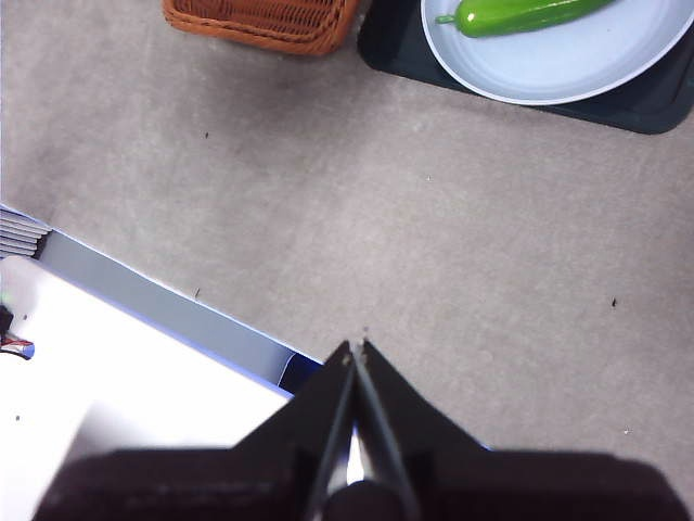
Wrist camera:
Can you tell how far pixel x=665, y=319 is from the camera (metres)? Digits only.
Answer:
0.327
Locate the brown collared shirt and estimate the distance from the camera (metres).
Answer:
No brown collared shirt in this image.
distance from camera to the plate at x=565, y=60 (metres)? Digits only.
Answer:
0.374
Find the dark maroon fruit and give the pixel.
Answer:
Not in this picture.
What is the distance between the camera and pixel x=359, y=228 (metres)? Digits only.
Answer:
0.415
